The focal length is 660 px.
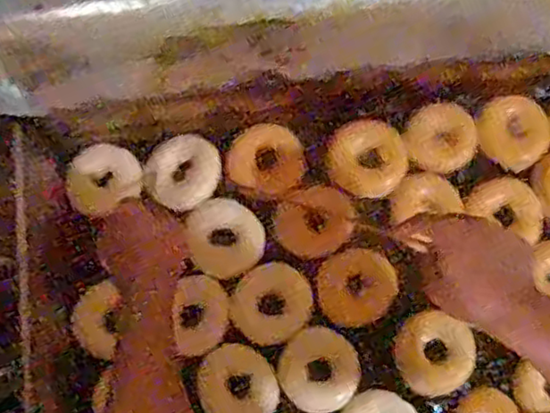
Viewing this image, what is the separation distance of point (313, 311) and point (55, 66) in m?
0.402

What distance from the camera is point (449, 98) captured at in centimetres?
82.0

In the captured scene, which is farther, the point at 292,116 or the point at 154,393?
the point at 292,116

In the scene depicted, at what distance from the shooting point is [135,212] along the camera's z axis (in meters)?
0.834

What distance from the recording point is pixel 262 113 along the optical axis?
2.752 feet

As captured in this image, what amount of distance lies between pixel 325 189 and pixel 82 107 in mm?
300

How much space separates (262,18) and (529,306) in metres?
0.466

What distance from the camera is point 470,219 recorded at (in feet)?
2.646

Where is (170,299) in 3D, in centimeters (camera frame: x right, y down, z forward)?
(-12.4, 11.2, 80.2)

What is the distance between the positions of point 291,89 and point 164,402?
0.400 m

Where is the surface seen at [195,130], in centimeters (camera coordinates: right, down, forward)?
(-9.7, -9.1, 84.8)

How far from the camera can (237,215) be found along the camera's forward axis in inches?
32.93

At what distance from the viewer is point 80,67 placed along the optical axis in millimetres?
789

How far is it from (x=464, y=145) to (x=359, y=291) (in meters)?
0.231

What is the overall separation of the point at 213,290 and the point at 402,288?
231 mm

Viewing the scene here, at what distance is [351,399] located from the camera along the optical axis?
760 mm

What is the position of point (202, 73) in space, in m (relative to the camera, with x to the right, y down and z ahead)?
(-0.084, -0.155, 0.816)

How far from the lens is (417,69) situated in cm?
81.1

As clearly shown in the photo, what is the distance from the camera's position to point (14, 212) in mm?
762
